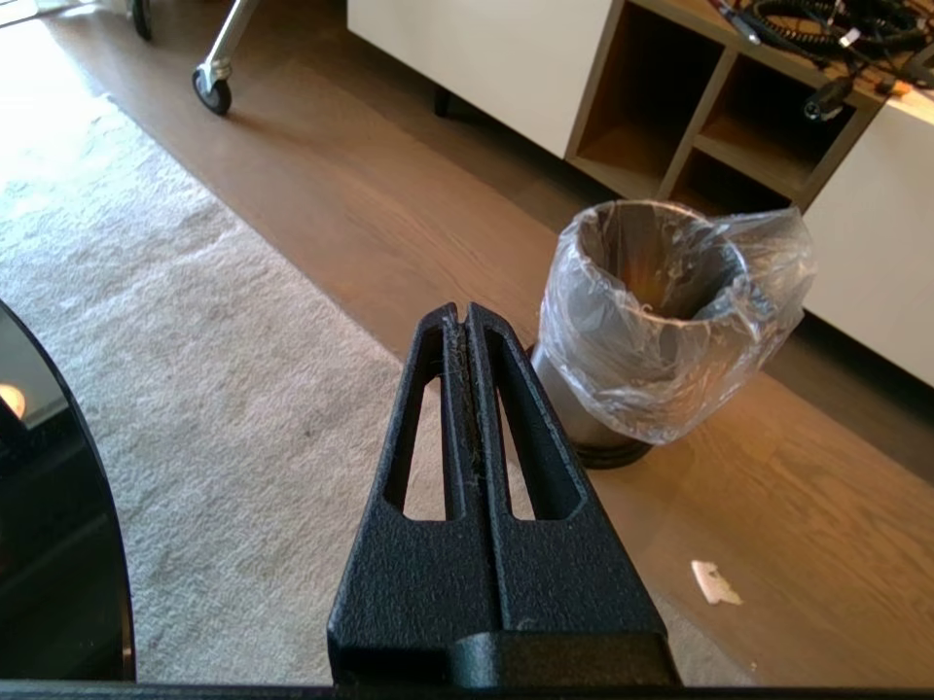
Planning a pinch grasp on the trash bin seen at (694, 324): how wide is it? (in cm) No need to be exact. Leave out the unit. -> 25
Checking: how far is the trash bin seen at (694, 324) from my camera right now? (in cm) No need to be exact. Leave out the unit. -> 65
